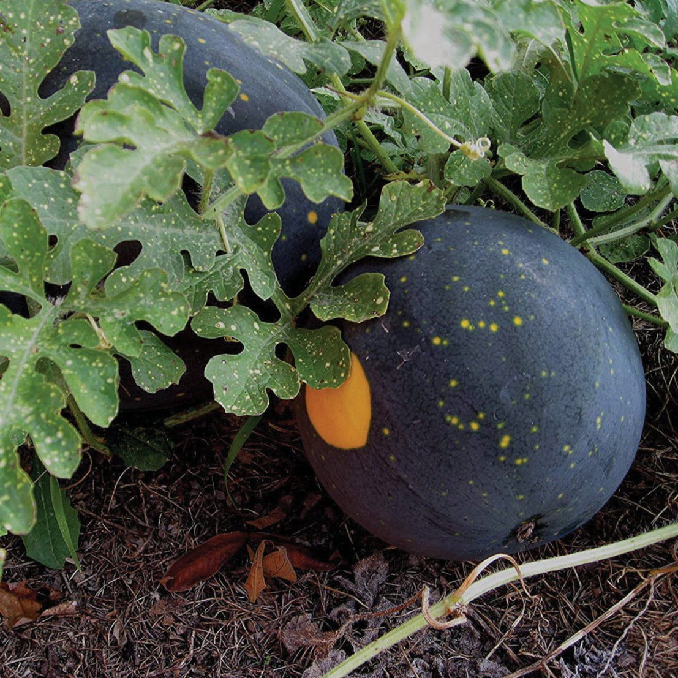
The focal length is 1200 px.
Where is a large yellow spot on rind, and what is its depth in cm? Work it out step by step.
Pixel: (342, 410)
Edges: (334, 446), (354, 354)
Apparent size = sqrt((354 - 334)**2 + (446 - 354)**2) = 94 px
Physical size ~ 6.3 cm
Distance = focal length * physical size / apparent size = 1200 * 6.3 / 94 = 80.4 cm
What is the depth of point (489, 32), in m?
0.623
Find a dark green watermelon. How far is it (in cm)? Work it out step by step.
Pixel: (482, 394)
Edges: (399, 546), (564, 242)
Apparent size = sqrt((564 - 399)**2 + (546 - 242)**2) = 346 px
Physical size ~ 22.7 cm
Distance = focal length * physical size / apparent size = 1200 * 22.7 / 346 = 78.7 cm
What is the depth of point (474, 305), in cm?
77.6
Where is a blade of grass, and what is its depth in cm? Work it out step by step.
Pixel: (238, 448)
Edges: (228, 500), (253, 415)
Apparent size = sqrt((253 - 228)**2 + (500 - 415)**2) = 89 px
Physical size ~ 6.7 cm
Distance = focal length * physical size / apparent size = 1200 * 6.7 / 89 = 90.3 cm
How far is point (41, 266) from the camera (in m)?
0.733
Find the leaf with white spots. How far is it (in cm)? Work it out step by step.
Pixel: (135, 226)
Edges: (15, 193), (216, 250)
Apparent size = sqrt((216 - 15)**2 + (250 - 193)**2) = 209 px
Physical size ~ 13.2 cm
Distance = focal length * physical size / apparent size = 1200 * 13.2 / 209 = 75.8 cm
